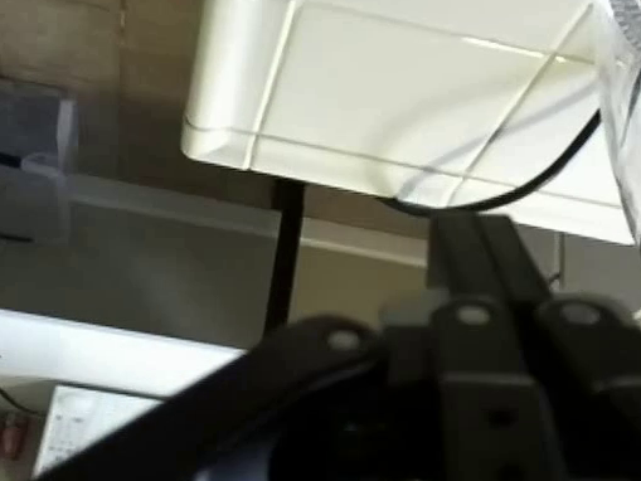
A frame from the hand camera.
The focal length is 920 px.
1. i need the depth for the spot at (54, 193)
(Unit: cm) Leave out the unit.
230.4
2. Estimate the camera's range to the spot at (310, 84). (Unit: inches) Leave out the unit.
23.0
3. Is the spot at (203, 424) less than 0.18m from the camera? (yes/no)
Yes
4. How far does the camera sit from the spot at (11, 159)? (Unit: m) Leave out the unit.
2.211
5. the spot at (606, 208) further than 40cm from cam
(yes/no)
Yes
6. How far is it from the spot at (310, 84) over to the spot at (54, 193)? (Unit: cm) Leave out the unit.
184.3
